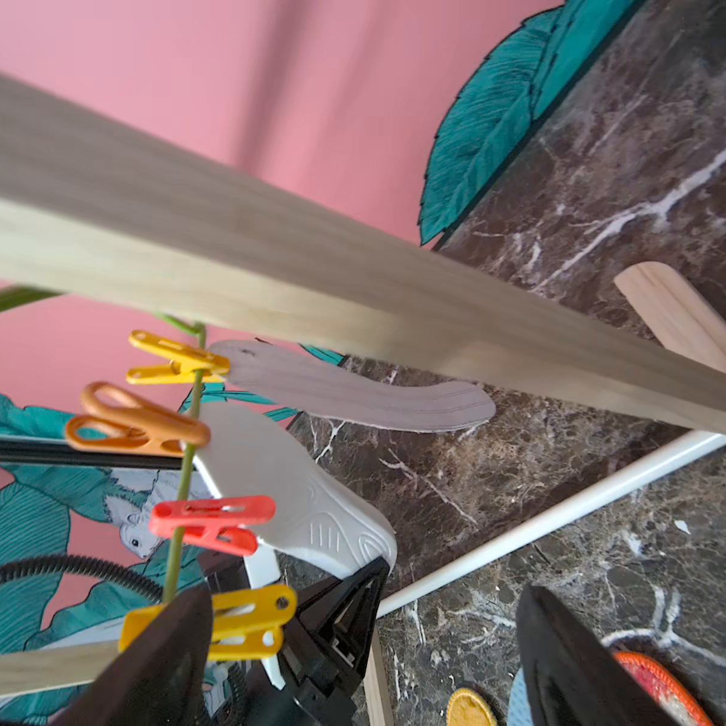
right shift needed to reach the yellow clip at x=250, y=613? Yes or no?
No.
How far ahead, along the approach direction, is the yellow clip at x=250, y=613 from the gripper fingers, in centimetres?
3.6 centimetres.
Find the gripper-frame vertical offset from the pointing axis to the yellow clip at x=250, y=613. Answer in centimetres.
Down by 5.6 centimetres.
